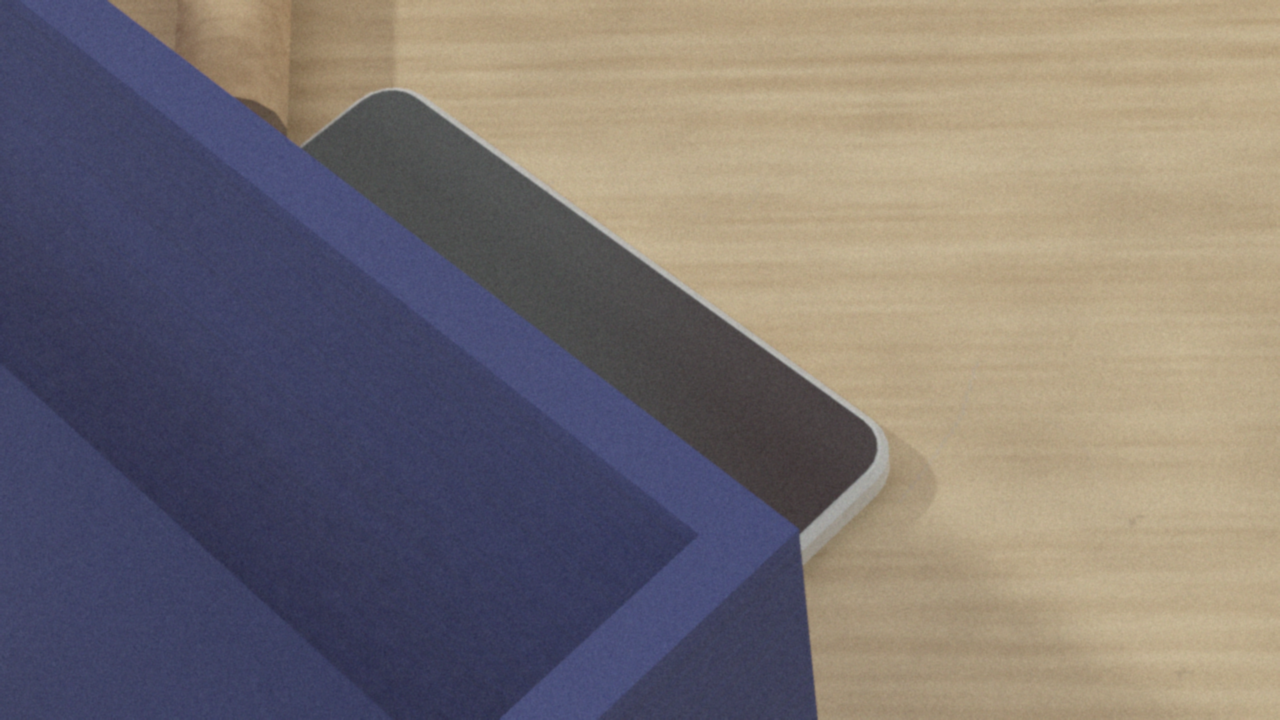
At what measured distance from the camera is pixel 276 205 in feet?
1.020

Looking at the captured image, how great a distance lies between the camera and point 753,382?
1.592 feet

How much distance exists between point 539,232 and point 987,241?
91mm

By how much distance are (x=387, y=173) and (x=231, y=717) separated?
125 millimetres

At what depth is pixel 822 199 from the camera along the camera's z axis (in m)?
0.520

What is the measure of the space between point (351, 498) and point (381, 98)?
0.180 metres

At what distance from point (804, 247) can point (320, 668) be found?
0.132 meters

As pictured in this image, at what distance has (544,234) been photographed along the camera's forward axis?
1.680 feet

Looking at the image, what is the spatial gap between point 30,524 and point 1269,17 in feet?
0.910

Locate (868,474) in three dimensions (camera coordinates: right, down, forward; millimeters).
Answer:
(43, 21, 470)

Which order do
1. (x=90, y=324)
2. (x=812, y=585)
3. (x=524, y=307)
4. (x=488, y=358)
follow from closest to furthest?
(x=488, y=358), (x=90, y=324), (x=812, y=585), (x=524, y=307)

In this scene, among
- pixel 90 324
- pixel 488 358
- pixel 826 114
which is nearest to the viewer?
pixel 488 358

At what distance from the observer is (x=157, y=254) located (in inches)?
14.47

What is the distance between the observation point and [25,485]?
0.495 metres

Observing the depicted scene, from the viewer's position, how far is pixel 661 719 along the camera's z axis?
27.6 centimetres

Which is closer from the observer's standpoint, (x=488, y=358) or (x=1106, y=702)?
(x=488, y=358)

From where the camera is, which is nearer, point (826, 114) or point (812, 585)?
point (812, 585)

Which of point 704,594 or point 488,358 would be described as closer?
point 704,594

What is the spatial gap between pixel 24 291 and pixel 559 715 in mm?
219

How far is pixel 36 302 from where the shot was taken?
1.478ft

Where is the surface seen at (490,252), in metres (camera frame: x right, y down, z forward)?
(-0.030, -0.022, 0.511)

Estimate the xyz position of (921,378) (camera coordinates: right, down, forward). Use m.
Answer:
(0.055, 0.004, 0.492)

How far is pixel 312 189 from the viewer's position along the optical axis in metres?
0.311
